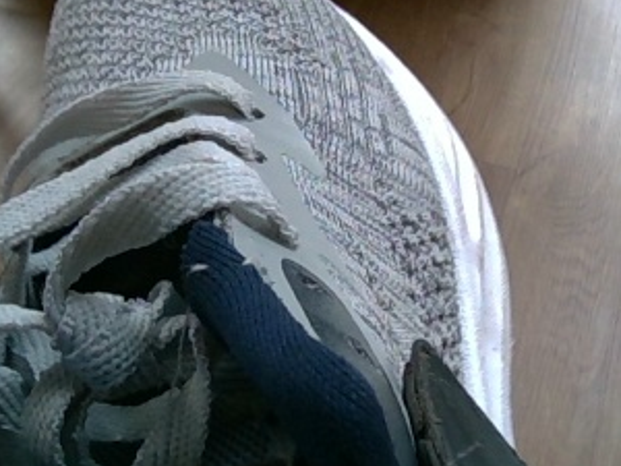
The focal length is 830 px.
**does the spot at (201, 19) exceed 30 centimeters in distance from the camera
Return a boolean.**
False

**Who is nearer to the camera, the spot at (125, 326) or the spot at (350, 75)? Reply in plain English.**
That's the spot at (125, 326).

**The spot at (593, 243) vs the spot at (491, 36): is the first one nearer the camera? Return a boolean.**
True

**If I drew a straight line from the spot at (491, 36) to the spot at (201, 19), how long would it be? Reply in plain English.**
About 79.1 centimeters, straight-line.

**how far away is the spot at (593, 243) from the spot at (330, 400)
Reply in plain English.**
It's about 72.0 centimeters.

